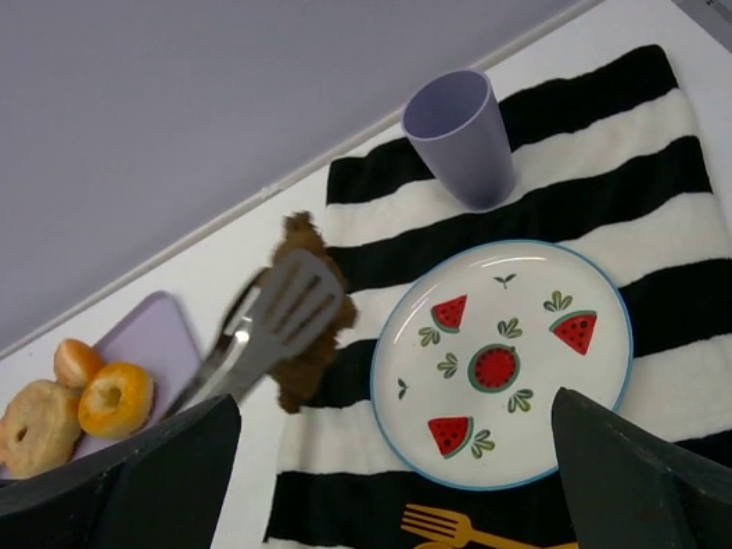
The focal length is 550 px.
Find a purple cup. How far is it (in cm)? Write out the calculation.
Pixel: (470, 165)
Edges: (436, 78), (483, 208)
Apparent size = sqrt((483 - 436)**2 + (208 - 78)**2) = 138 px
Physical size ~ 11.5 cm
Distance = focal length * physical size / apparent size = 550 * 11.5 / 138 = 45.8 cm
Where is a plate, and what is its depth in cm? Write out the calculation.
Pixel: (519, 319)
Edges: (403, 460), (594, 265)
Apparent size = sqrt((594 - 403)**2 + (460 - 265)**2) = 273 px
Physical size ~ 20.4 cm
Distance = focal length * physical size / apparent size = 550 * 20.4 / 273 = 41.1 cm
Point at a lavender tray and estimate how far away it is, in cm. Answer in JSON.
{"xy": [153, 338], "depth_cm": 64.9}
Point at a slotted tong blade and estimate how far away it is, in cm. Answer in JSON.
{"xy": [286, 308], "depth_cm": 30.4}
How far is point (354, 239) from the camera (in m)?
0.558
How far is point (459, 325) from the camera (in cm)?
45.1
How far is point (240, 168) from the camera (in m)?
0.689
